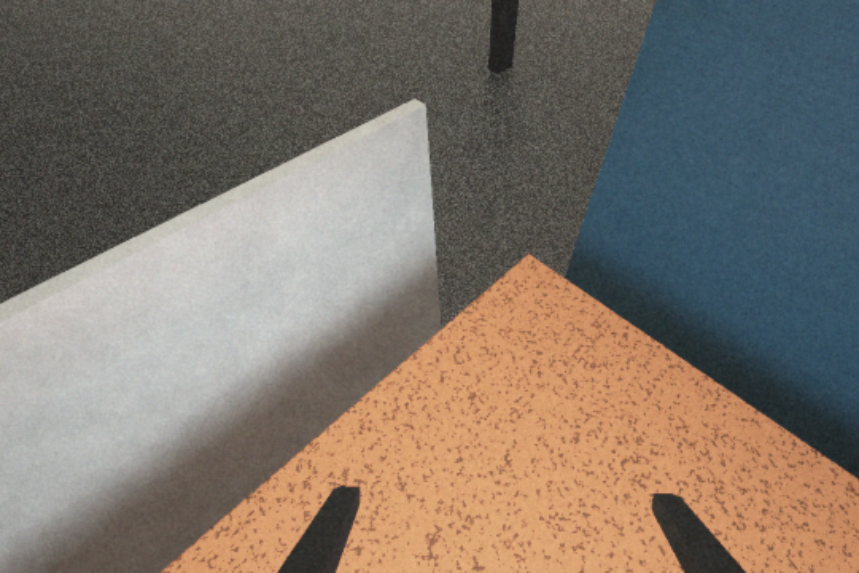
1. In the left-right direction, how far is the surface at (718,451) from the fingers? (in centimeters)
22.3 centimeters right
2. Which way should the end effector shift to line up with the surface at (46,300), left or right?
Left
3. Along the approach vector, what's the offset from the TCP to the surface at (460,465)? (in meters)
0.248 meters
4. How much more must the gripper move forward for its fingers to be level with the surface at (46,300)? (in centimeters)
23.8 centimeters
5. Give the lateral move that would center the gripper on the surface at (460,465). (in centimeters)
2.2 centimeters left
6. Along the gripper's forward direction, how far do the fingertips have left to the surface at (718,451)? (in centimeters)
26.4 centimeters
